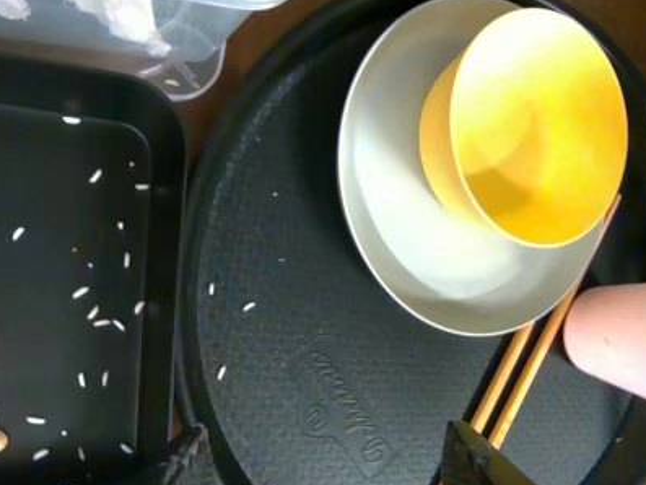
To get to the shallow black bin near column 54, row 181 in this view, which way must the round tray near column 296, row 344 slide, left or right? left
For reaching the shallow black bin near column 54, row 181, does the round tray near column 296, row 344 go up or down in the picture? up
